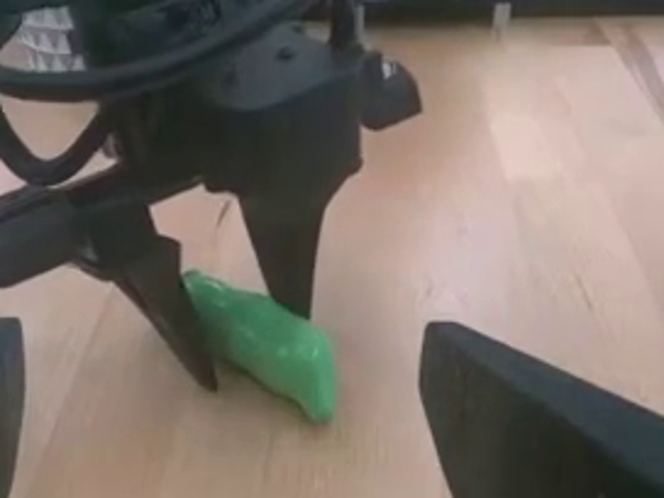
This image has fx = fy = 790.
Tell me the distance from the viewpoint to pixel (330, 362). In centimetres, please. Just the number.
30.4
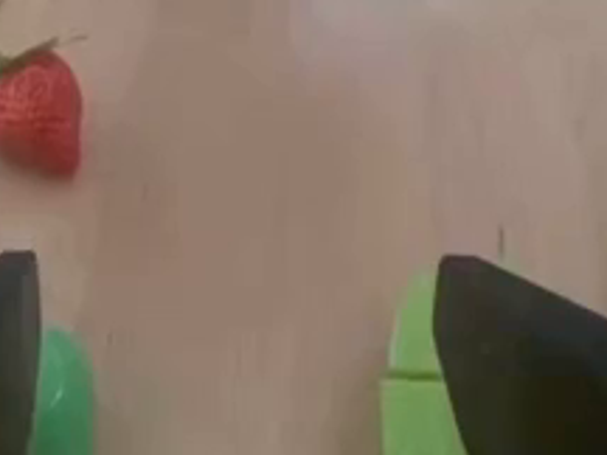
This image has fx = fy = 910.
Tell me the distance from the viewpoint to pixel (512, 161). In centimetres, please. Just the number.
29.6
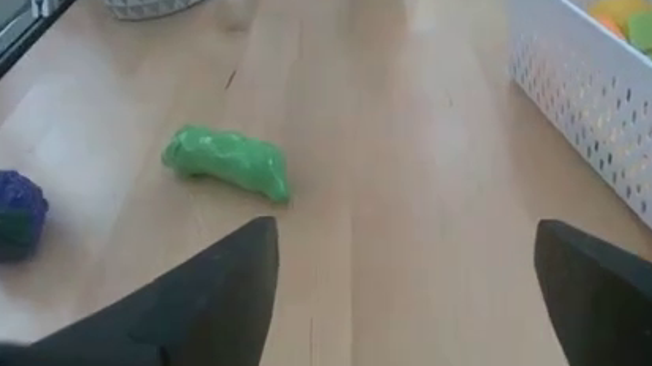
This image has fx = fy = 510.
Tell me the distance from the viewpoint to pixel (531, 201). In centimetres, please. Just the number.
26.7
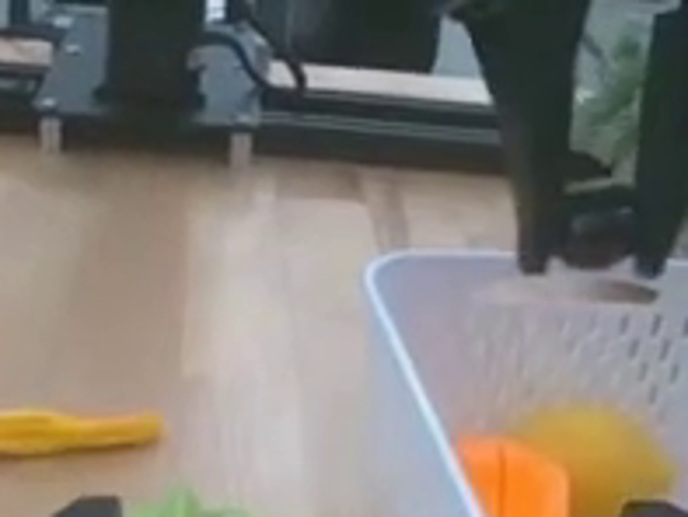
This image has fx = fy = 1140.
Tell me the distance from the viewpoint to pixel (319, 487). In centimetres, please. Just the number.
38.8
